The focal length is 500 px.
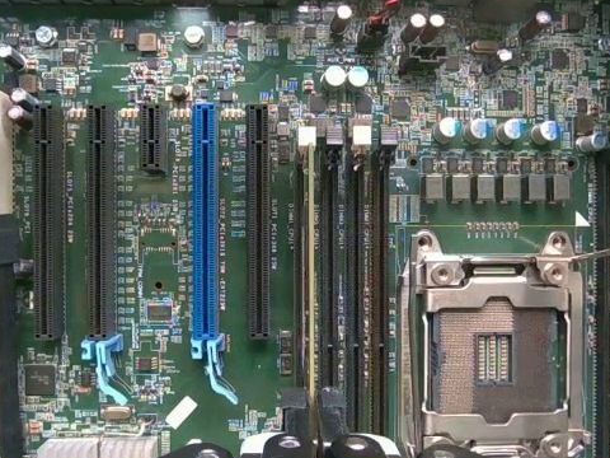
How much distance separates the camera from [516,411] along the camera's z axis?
20.4 cm

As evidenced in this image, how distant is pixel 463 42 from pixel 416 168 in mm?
56

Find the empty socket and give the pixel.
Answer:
(494,347)

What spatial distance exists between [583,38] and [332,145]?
0.121 meters

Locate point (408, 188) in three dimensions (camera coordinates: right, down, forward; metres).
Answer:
(0.042, -0.016, 0.206)

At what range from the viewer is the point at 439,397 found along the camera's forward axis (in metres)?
0.202

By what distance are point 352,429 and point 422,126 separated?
4.91 inches

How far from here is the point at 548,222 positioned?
21.0 cm

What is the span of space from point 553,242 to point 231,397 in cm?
14.4

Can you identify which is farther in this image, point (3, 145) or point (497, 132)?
point (497, 132)

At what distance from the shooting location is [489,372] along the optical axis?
0.671ft

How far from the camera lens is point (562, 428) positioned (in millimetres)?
204

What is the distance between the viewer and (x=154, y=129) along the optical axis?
7.51 inches

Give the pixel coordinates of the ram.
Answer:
[310, 257]

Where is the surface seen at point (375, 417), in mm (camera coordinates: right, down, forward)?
(28, 75, 199)

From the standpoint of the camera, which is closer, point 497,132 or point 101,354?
point 101,354

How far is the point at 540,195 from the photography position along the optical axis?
0.668 feet

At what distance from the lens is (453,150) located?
20.7 cm

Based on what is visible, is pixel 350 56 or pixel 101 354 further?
pixel 350 56
